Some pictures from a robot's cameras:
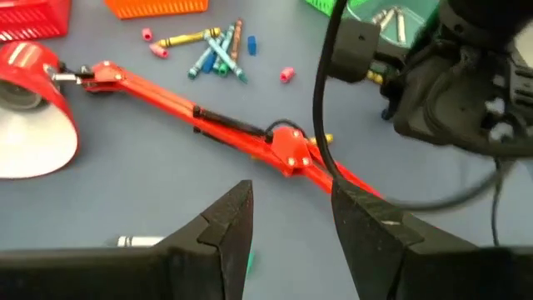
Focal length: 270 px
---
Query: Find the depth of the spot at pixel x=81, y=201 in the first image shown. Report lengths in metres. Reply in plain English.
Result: That's 0.265 meters.
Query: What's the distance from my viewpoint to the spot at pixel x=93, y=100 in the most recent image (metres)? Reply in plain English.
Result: It's 0.317 meters away.
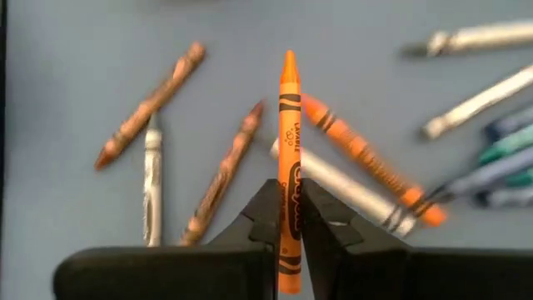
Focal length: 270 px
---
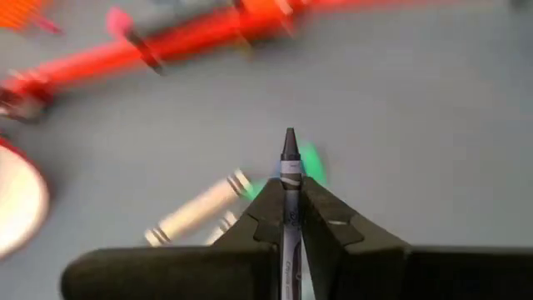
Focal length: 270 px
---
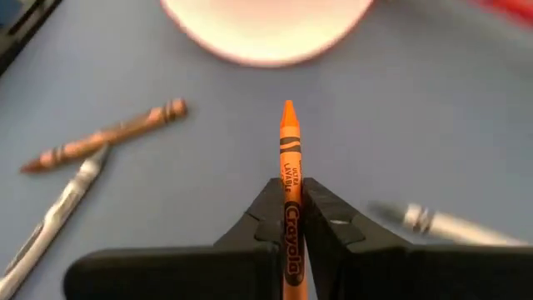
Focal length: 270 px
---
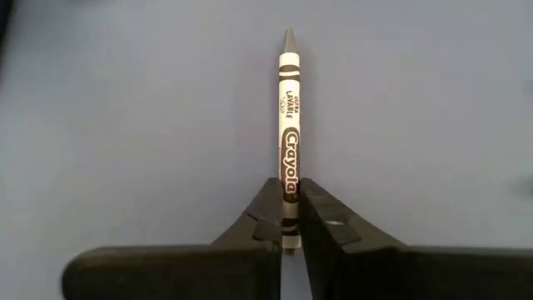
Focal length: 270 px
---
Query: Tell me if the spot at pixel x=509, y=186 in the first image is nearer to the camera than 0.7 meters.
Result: Yes.
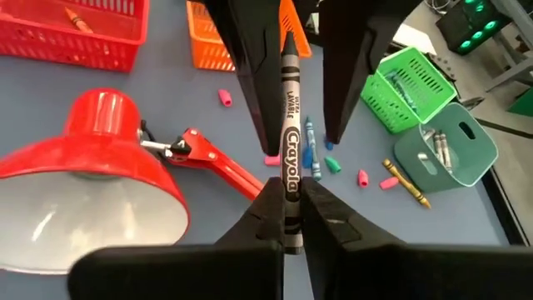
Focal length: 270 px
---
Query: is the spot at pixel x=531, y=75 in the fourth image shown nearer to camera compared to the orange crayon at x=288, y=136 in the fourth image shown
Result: No.
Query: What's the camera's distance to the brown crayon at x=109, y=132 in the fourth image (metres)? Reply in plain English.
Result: Somewhere near 0.149 meters.
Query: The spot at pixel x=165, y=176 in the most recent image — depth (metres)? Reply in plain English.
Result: The depth is 0.168 meters.
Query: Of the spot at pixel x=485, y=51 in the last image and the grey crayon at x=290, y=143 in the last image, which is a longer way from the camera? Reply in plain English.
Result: The spot at pixel x=485, y=51 in the last image is more distant.
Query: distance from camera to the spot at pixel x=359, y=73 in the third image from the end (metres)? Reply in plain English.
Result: Somewhere near 0.171 meters.
